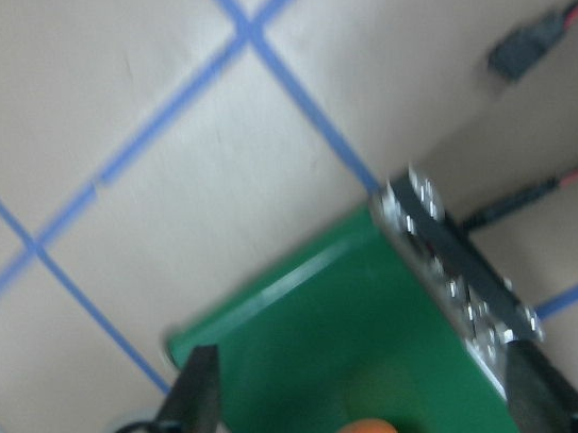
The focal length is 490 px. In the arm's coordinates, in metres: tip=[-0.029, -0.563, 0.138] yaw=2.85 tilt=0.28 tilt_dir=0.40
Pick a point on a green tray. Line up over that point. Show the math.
Green tray: pixel (334, 339)
Where the gripper would land: (382, 252)
Offset right in the image: about -0.025 m
Offset up in the image: about -0.052 m
Image right, in the arm's axes = (cos(yaw), sin(yaw)) = (cos(2.85), sin(2.85)) = (-0.958, 0.287)
Image up, in the arm's axes = (-sin(yaw), cos(yaw)) = (-0.287, -0.958)
Move = offset right * image right + offset up * image up = -0.025 * (-0.958, 0.287) + (-0.052) * (-0.287, -0.958) = (0.039, 0.043) m
Goal = tip + move = (-0.029, -0.563) + (0.039, 0.043) = (0.010, -0.520) m
Length of the move = sqrt(0.039^2 + 0.043^2) = 0.058 m
Lined up before moving (within 0.02 m)? 0.058 >= 0.02, so no
